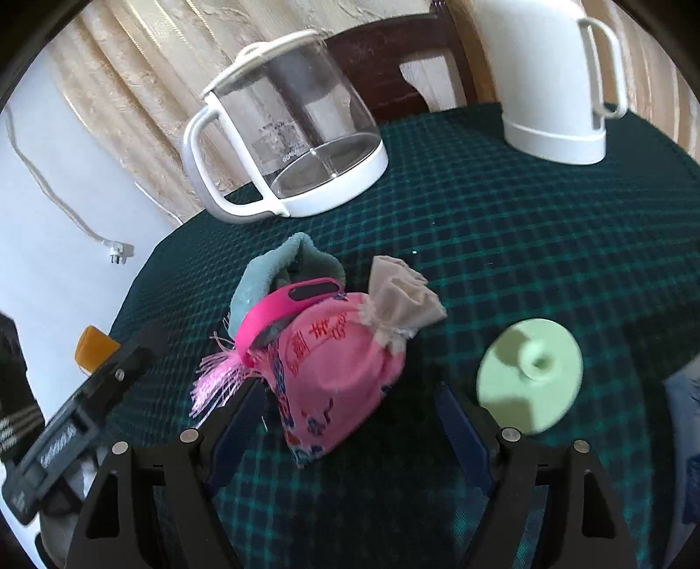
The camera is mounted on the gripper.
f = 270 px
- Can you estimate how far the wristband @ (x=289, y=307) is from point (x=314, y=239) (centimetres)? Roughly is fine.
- 13cm
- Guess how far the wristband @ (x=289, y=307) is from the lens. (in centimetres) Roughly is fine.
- 13cm
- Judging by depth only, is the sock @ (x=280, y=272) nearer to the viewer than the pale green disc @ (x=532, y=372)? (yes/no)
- no
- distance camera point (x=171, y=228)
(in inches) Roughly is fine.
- 27in
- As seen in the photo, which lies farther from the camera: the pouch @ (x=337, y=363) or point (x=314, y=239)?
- point (x=314, y=239)
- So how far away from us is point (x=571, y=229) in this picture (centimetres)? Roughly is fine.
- 14cm
